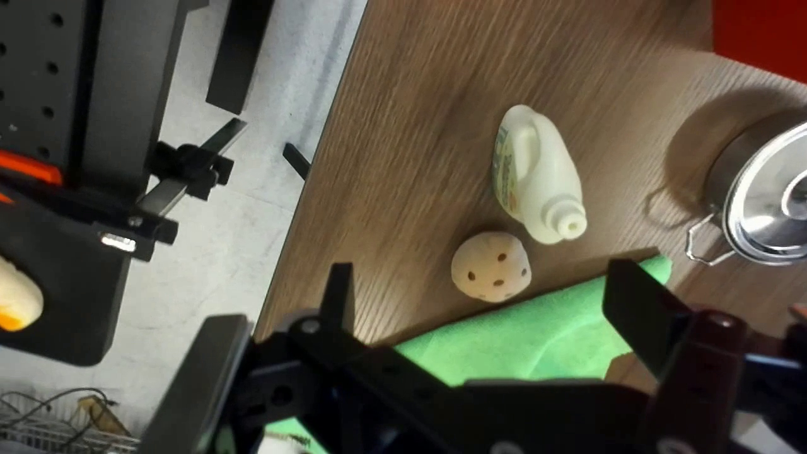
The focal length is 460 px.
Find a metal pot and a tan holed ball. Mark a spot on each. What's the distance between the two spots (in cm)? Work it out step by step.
Metal pot: at (754, 191), depth ≈ 27.7 cm
Tan holed ball: at (492, 273), depth ≈ 29.9 cm
Difference in the image plane ≈ 16.1 cm
Depth difference = 29.9 − 27.7 = 2.2 cm
Distance = √(difference in the image plane² + depth difference²) = √(16.1² + 2.2²) = 16.2 cm
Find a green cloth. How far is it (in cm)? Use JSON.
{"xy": [547, 338], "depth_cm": 33.2}
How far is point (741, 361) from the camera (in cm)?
10.2
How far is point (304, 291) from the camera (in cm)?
33.5
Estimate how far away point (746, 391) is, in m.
0.116
